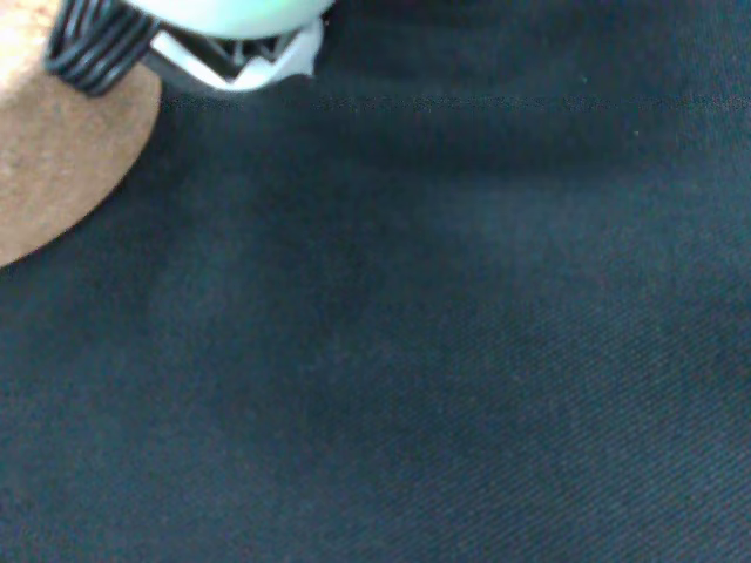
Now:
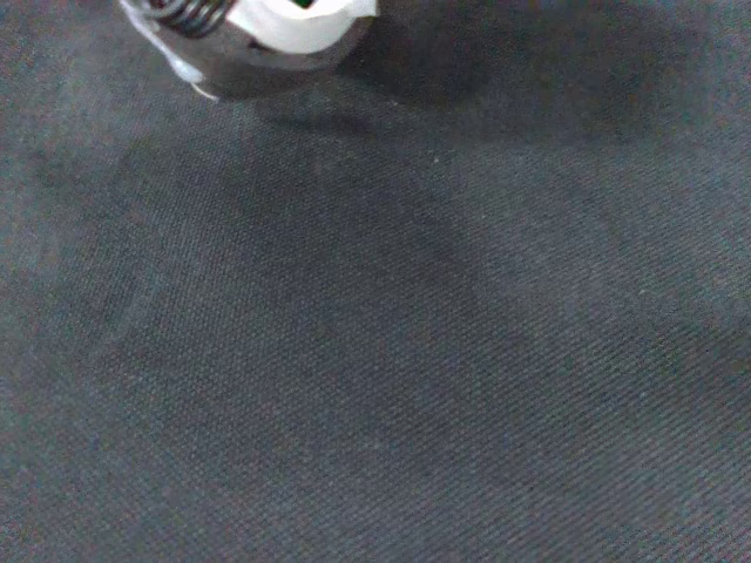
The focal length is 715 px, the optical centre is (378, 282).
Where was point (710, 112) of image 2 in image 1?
out of view
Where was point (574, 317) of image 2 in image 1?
out of view
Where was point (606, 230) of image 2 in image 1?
out of view
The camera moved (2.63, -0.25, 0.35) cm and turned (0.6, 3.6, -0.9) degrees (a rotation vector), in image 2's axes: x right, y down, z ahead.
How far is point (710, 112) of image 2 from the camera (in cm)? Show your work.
Match in image 1: out of view, so can't triangulate
Depth by eye ≈ 12.9 cm
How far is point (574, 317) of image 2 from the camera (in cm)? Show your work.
Match in image 1: out of view, so can't triangulate
Depth by eye ≈ 10.8 cm
